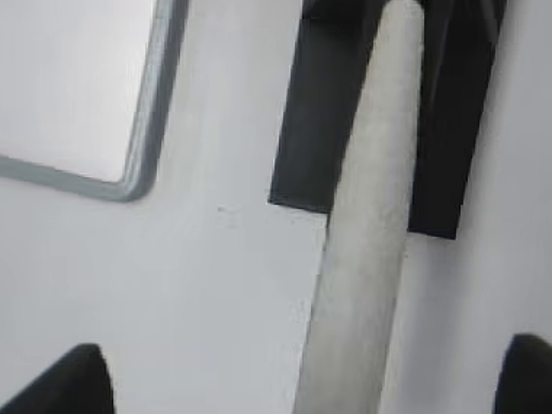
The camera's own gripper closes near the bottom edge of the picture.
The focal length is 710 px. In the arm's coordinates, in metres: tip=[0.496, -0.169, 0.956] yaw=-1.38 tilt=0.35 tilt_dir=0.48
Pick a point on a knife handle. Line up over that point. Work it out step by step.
Knife handle: pixel (360, 276)
Going straight down, the gripper lands at: (321, 346)
Gap right in the image ≈ 0.009 m
Gap up in the image ≈ 0.016 m
Image right, in the arm's axes = (cos(yaw), sin(yaw)) = (cos(-1.38), sin(-1.38)) = (0.190, -0.982)
Image up, in the arm's axes = (-sin(yaw), cos(yaw)) = (0.982, 0.190)
Move = gap right × image right + gap up × image up = 0.009 × (0.190, -0.982) + 0.016 × (0.982, 0.190) = (0.017, -0.006) m
Goal = tip + move = (0.496, -0.169) + (0.017, -0.006) = (0.513, -0.175) m
Length of the move = √(0.017² + (-0.006)²) = 0.018 m
Lined up before the move (within 0.02 m)? 0.018 < 0.02, so yes
